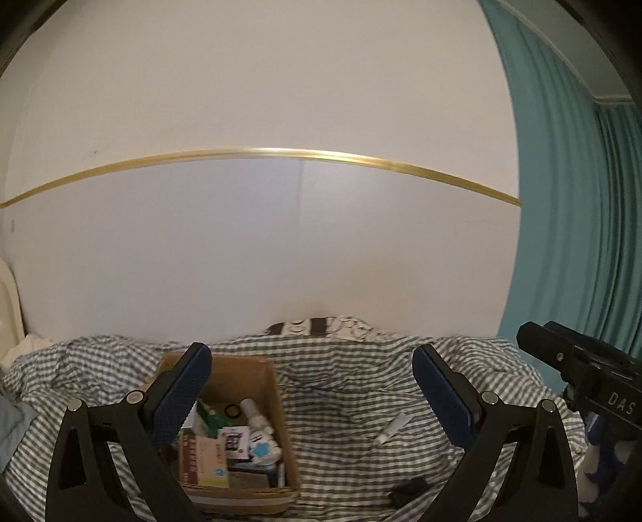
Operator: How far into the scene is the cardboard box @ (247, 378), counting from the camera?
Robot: Its depth is about 46.2 centimeters.
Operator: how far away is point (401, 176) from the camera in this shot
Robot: Somewhere near 52.9 centimeters.
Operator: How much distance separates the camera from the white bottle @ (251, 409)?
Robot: 44.9 centimeters, roughly.
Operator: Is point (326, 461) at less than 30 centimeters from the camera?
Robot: nope
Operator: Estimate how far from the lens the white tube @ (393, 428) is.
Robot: The white tube @ (393, 428) sits about 44.9 centimeters away.
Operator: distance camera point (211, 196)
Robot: It's roughly 50.0 centimeters from the lens.
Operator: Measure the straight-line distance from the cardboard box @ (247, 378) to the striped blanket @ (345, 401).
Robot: Around 24.6 centimeters.
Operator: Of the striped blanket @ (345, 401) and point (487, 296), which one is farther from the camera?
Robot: I think point (487, 296).
